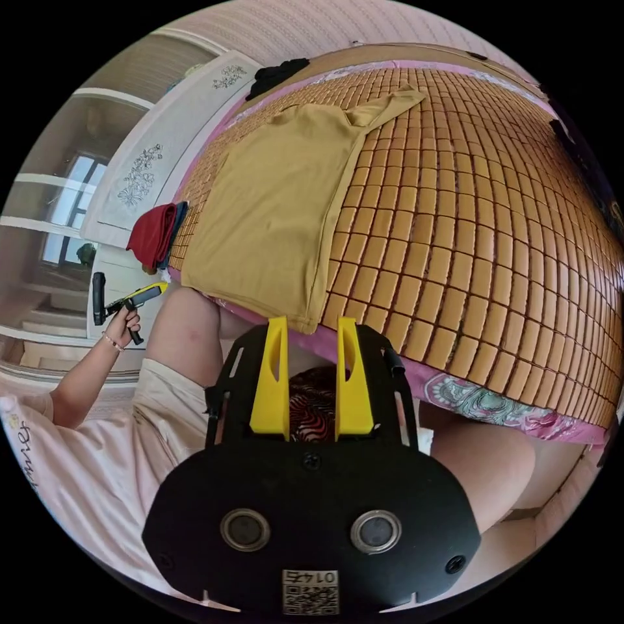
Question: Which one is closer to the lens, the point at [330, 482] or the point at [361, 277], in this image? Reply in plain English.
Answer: The point at [330, 482] is closer.

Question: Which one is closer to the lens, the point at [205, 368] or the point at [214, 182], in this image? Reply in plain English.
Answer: The point at [205, 368] is closer.

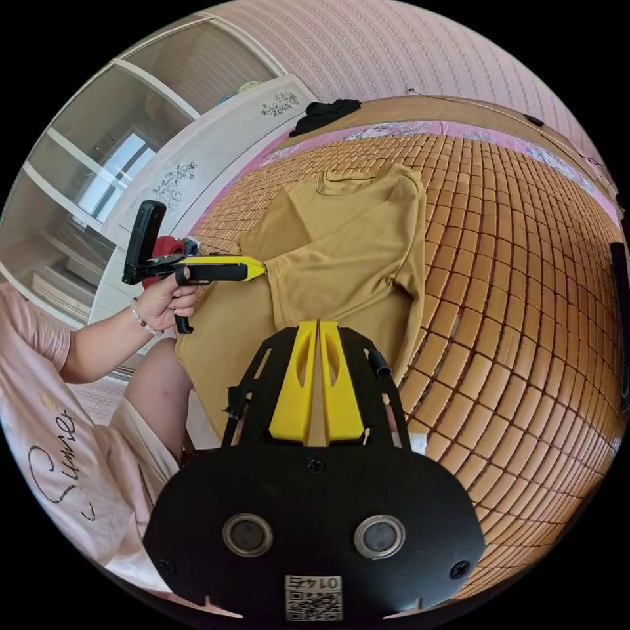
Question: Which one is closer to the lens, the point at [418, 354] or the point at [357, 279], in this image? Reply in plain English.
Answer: The point at [418, 354] is closer.

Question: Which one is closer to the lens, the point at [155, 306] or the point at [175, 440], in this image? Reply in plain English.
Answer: The point at [155, 306] is closer.

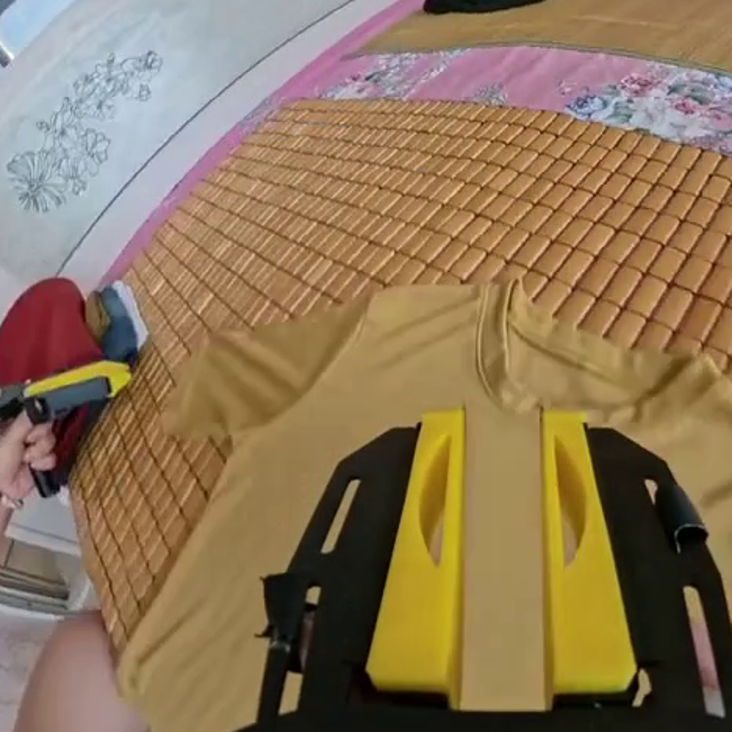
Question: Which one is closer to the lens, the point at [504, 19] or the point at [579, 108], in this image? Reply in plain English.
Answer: The point at [579, 108] is closer.

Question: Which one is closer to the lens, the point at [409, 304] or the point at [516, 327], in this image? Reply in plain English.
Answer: The point at [516, 327] is closer.

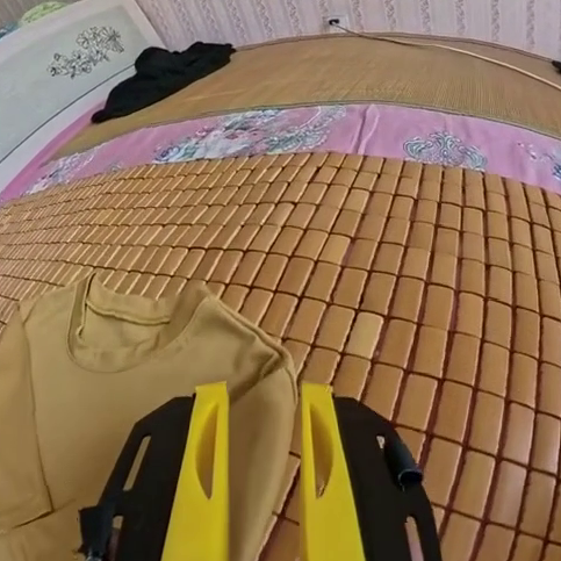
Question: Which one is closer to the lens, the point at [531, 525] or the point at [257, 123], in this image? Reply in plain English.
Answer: The point at [531, 525] is closer.

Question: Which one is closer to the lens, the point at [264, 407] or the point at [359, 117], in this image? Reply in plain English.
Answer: The point at [264, 407] is closer.

